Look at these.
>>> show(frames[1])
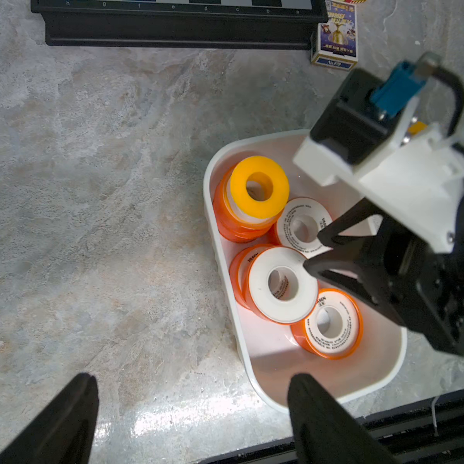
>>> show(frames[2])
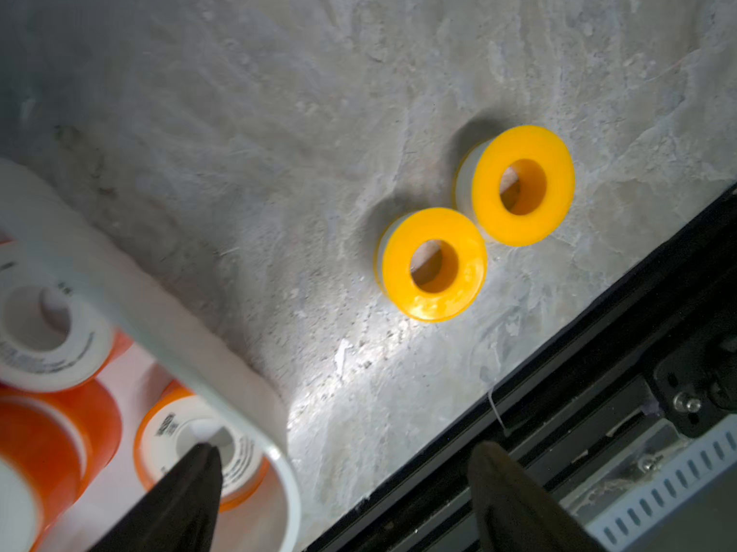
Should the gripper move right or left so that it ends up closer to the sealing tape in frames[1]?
right

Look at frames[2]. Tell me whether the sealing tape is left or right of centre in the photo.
left

